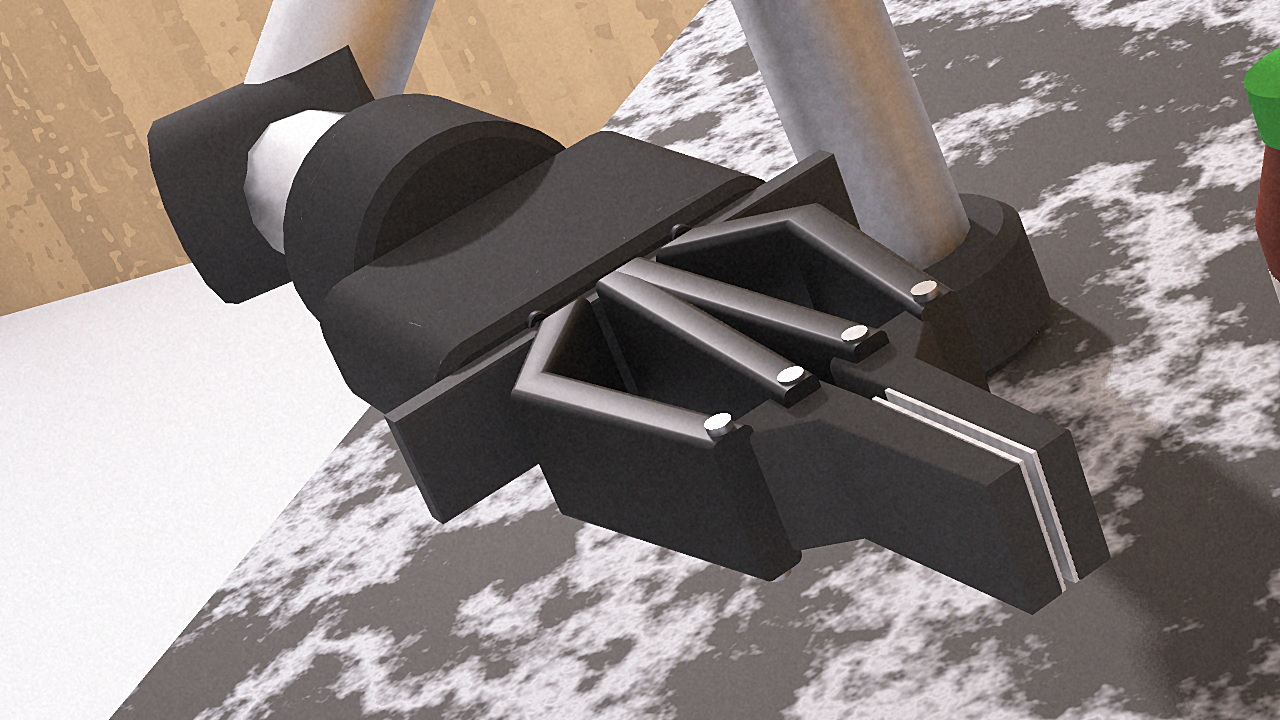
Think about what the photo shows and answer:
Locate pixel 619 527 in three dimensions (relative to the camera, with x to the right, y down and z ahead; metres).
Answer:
(-0.004, 0.030, 0.408)

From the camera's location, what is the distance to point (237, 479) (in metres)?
2.807

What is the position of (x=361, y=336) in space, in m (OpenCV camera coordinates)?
(-0.056, -0.005, 0.463)

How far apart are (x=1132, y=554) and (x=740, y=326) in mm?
195

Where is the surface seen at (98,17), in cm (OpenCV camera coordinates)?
(-80.2, -50.7, 341.9)

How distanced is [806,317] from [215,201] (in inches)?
9.05

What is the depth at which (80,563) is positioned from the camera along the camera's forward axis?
277.9cm

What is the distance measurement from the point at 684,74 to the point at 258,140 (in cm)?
45.4

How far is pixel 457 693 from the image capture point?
63.4 centimetres

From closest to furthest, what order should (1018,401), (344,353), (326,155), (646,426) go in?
(646,426), (344,353), (326,155), (1018,401)

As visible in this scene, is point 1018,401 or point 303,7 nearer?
point 303,7

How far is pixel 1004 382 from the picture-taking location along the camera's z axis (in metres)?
0.660

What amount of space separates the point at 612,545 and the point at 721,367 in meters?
0.284

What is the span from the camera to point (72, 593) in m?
2.713

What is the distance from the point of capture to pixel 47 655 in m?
2.595

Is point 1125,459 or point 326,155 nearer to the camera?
point 326,155

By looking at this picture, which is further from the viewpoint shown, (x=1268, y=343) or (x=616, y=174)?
(x=1268, y=343)

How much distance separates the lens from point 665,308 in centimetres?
41.5

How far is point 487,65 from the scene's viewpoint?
3286 mm

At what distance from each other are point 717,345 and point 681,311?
1.8 centimetres

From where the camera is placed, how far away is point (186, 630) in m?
0.735

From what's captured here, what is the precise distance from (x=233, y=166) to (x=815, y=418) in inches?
9.88

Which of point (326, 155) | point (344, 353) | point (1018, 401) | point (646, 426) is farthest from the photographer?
point (1018, 401)
